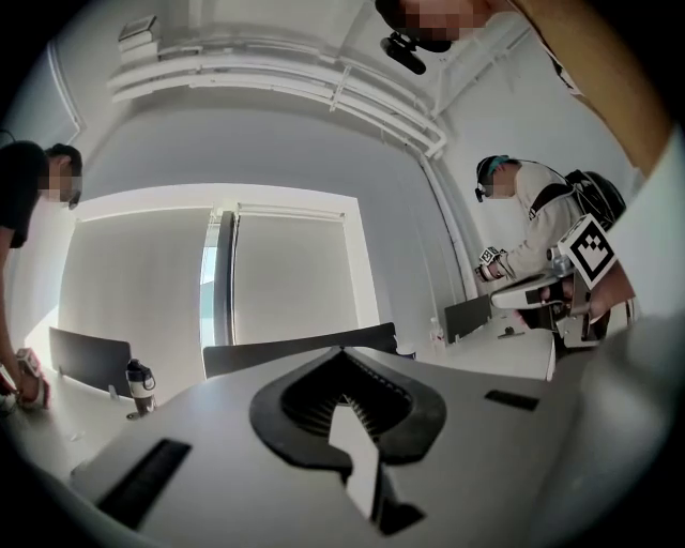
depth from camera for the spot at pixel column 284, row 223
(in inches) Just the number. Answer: 36.7
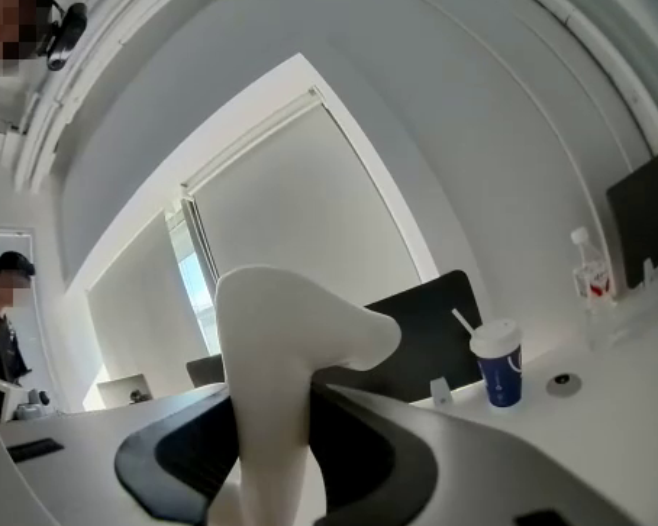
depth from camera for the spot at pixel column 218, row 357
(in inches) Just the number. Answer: 20.7
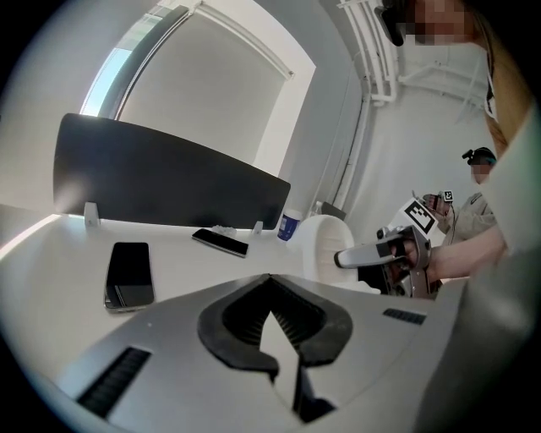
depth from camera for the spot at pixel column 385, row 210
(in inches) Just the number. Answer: 50.7
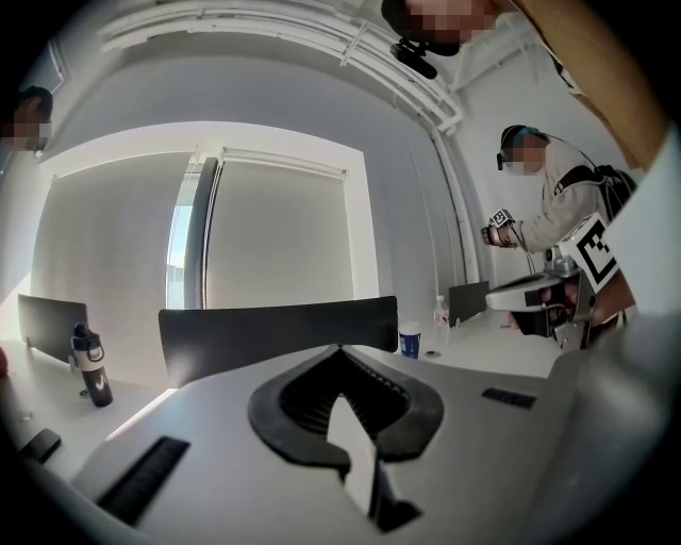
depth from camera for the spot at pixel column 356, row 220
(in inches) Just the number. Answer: 32.4
